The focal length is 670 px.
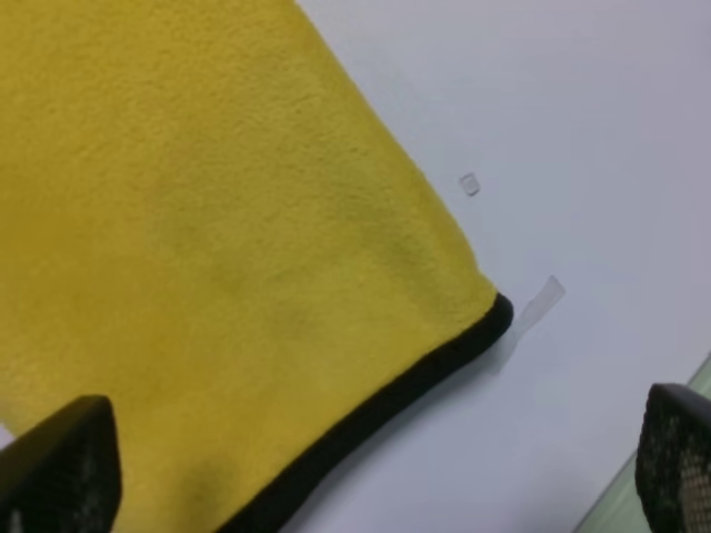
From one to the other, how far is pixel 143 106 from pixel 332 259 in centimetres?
7.0

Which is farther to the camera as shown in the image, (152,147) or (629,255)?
(629,255)

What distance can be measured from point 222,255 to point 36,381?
0.201ft

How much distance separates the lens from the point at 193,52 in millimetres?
197

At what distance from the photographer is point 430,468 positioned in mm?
232

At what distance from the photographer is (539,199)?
23.7cm

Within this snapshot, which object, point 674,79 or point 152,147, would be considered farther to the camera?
point 674,79

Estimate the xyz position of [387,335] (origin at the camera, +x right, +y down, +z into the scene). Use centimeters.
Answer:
(0.9, 2.0, 19.8)

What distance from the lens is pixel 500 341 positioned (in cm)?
23.6

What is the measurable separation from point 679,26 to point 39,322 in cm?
23.6

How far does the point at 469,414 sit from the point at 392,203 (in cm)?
8.6

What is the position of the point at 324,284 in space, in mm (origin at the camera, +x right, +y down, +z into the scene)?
(-10, 5, 201)

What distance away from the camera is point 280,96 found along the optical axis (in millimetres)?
196

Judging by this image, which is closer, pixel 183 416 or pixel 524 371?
pixel 183 416

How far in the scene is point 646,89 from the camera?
0.244 meters

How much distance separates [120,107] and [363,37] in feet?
0.262

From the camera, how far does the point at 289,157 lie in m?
0.198

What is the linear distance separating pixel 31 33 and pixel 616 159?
193mm

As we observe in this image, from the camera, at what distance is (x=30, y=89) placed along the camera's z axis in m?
0.193

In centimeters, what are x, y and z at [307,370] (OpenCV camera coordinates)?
(-1.5, 3.0, 19.9)

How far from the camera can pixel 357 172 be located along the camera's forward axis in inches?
7.60
